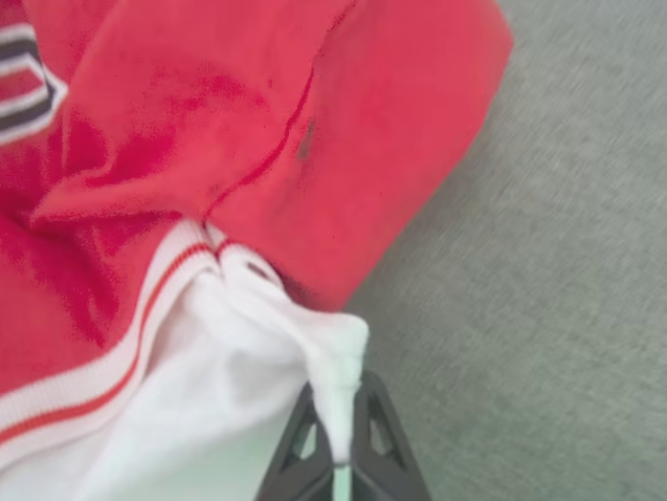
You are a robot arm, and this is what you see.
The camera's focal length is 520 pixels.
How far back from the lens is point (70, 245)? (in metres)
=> About 0.120 metres.
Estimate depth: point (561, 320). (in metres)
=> Roughly 0.151 metres from the viewpoint.
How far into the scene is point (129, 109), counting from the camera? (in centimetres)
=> Close to 10.9 centimetres.
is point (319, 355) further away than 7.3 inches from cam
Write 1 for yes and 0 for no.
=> 0
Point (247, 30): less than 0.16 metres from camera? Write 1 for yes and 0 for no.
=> 1
